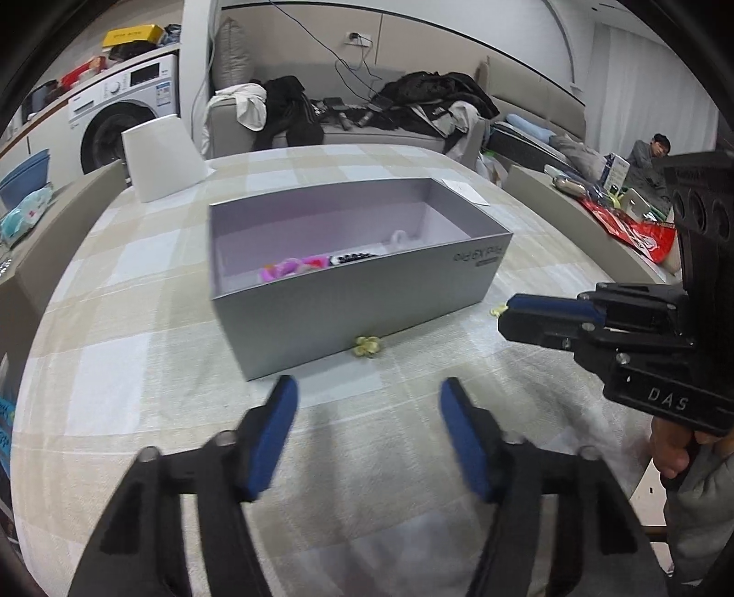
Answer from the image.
Who's closer to the camera, pixel (152, 266) or the grey box located at (368, 294)?
Answer:
the grey box located at (368, 294)
What's the depth to pixel (437, 199)?
Answer:
approximately 0.223 meters
Measure the straight-line distance from the grey box located at (368, 294) to pixel (289, 459).
Answer:
approximately 0.090 meters
Between pixel (162, 128) and pixel (447, 117), what's closest to the camera?
Answer:
pixel (162, 128)
Compute the depth of pixel (163, 355) in camera coordinates.
Answer:
approximately 0.145 meters
For pixel (461, 79) and pixel (289, 459), which is farther from the camera?
Answer:
pixel (461, 79)
Length of the straight line joining pixel (152, 266) and pixel (437, 199)?
Answer:
approximately 0.264 meters
